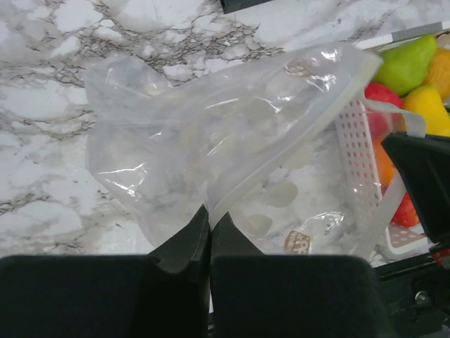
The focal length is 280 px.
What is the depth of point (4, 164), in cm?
35.6
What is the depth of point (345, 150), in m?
0.43
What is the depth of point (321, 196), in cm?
44.9
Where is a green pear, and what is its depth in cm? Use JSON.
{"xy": [402, 73], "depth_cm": 38.1}
